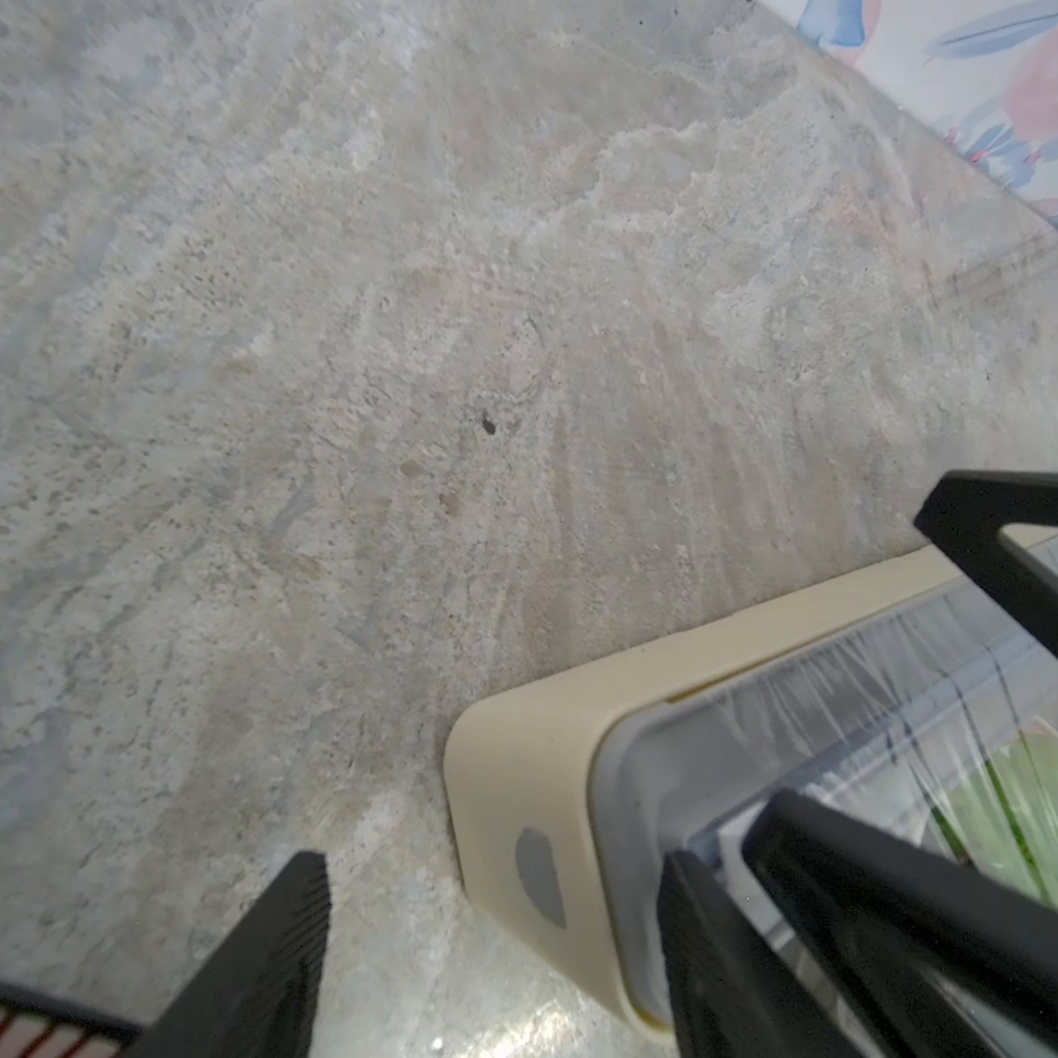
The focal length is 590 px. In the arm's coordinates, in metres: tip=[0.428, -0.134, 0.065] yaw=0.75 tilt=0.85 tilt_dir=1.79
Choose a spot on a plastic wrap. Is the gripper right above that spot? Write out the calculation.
Plastic wrap: at (846, 677)
Where the gripper would land: (389, 818)
Gap right in the picture ≈ 0.086 m
Gap up in the picture ≈ 0.029 m
Picture right, in the arm's axes = (cos(yaw), sin(yaw)) = (cos(0.75), sin(0.75)) = (0.732, 0.682)
Picture up, in the arm's axes = (-sin(yaw), cos(yaw)) = (-0.682, 0.732)
Move = gap right × picture right + gap up × picture up = 0.086 × (0.732, 0.682) + 0.029 × (-0.682, 0.732) = (0.043, 0.080) m
New position = tip + move = (0.428, -0.134) + (0.043, 0.080) = (0.471, -0.054) m
Length of the move = √(0.043² + 0.080²) = 0.091 m
Lined up (within 0.02 m)? 0.091 ≥ 0.02, so no
